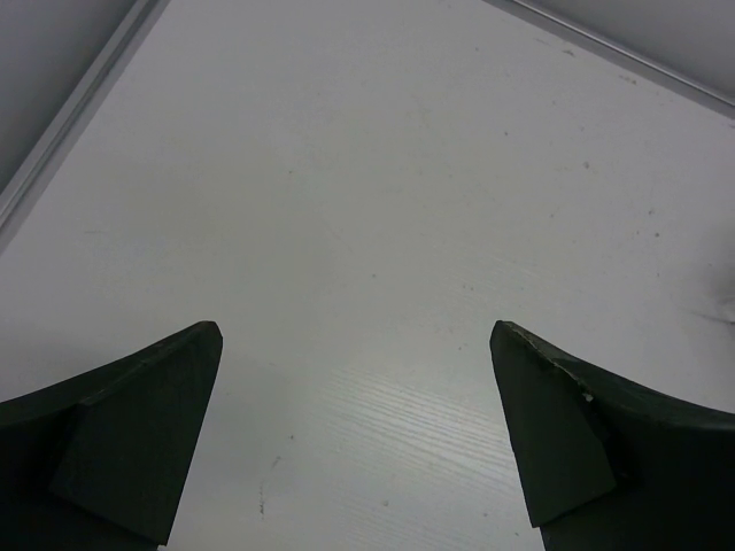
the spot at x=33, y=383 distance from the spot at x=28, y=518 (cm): 32.1
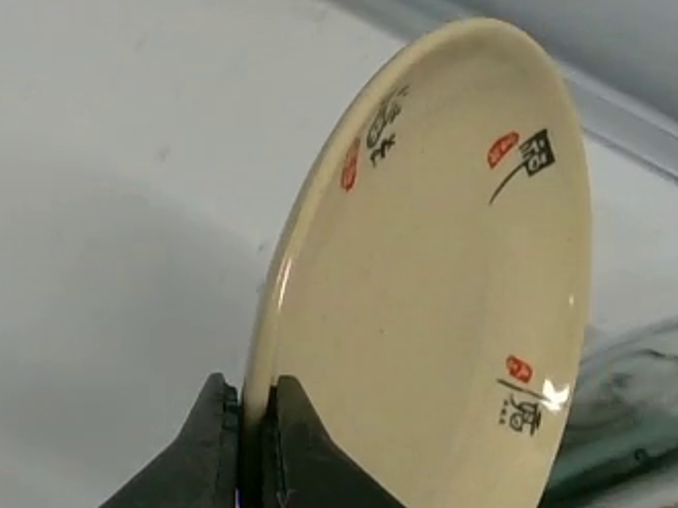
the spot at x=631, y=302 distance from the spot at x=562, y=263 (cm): 32.6
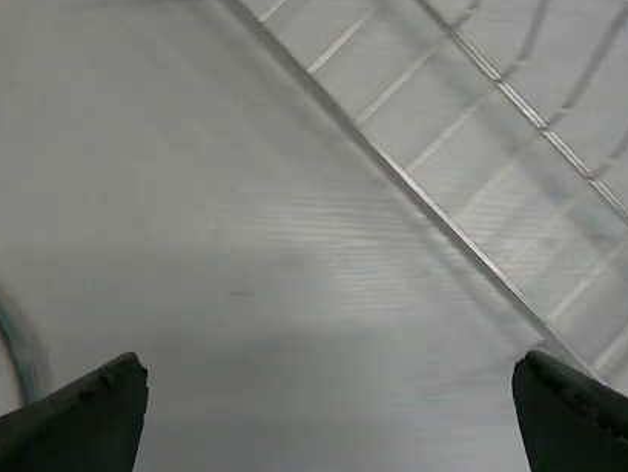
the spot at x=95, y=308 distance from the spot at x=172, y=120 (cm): 9.1
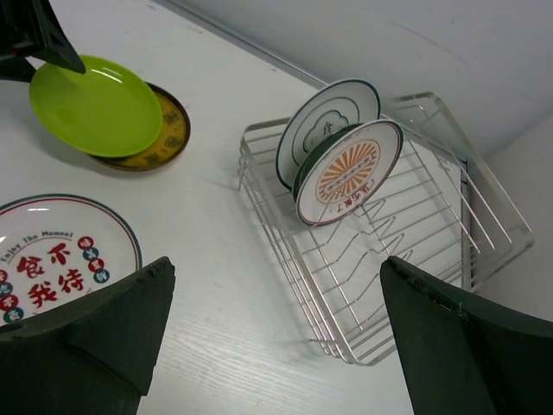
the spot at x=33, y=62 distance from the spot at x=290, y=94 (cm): 38.0
